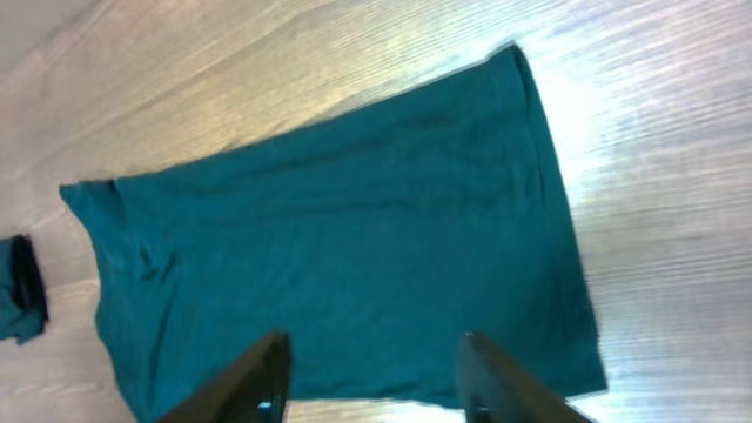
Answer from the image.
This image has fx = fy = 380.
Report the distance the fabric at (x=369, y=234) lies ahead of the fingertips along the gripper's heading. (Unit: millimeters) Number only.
268
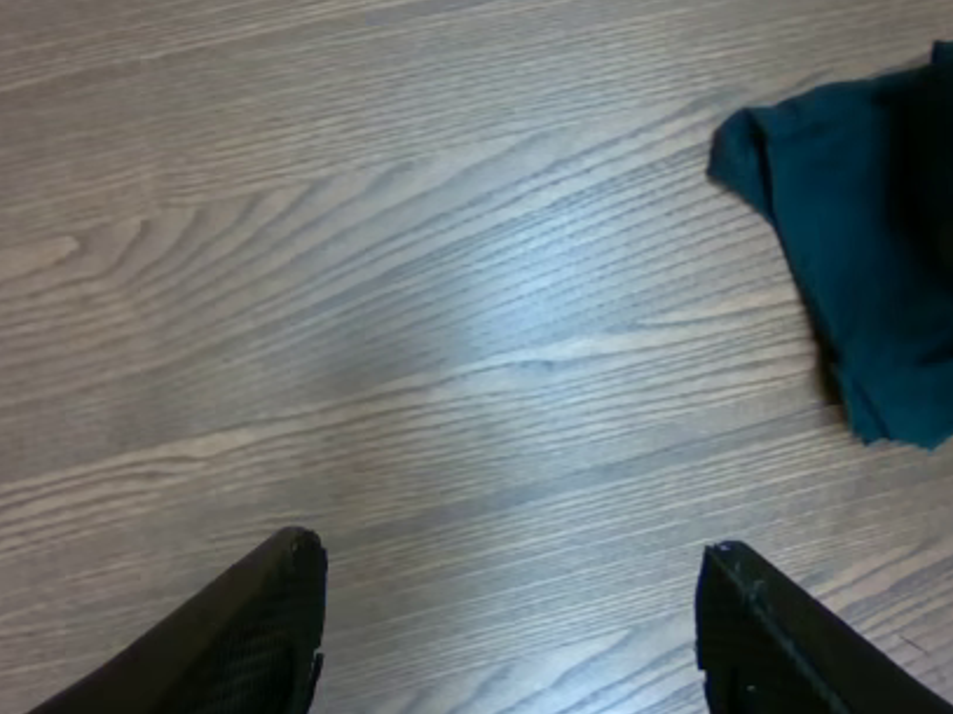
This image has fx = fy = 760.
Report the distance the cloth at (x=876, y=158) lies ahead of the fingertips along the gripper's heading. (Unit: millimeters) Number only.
376
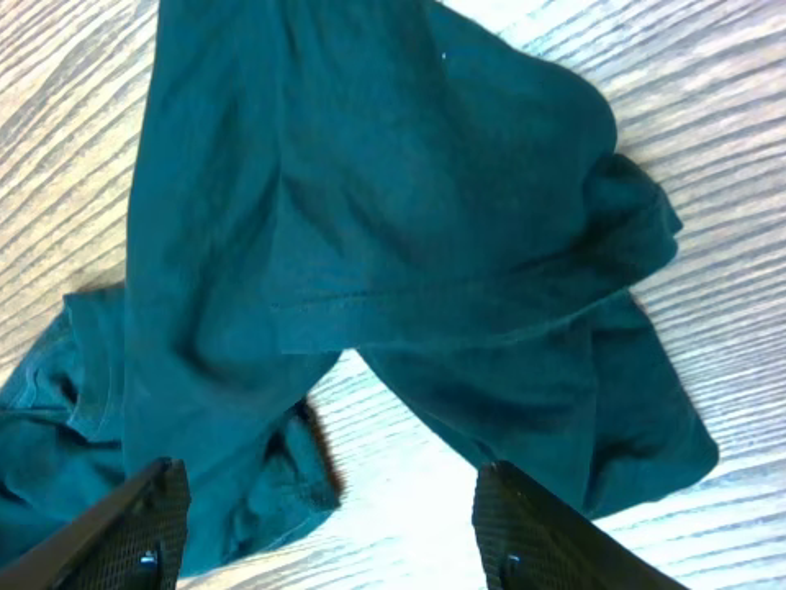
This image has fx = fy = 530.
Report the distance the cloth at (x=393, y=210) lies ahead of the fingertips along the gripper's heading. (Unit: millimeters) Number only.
140
